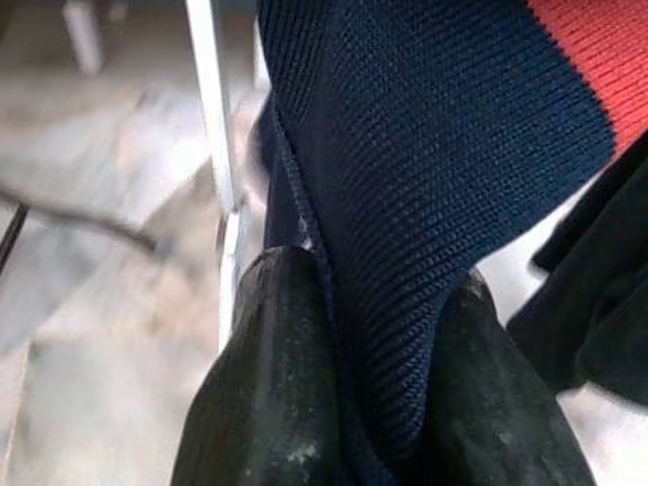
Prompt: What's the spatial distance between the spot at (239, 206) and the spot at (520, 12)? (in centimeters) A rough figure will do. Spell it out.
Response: fifty-six centimetres

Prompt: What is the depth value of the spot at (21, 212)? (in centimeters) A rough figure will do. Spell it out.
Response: seventy-eight centimetres

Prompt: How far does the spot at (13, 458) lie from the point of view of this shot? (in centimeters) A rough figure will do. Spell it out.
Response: seventy centimetres

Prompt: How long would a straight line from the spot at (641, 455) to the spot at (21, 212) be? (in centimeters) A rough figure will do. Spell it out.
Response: ninety-three centimetres

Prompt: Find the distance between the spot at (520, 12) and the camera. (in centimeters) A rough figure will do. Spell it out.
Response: six centimetres

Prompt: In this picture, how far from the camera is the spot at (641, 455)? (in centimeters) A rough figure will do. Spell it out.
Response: eighty centimetres

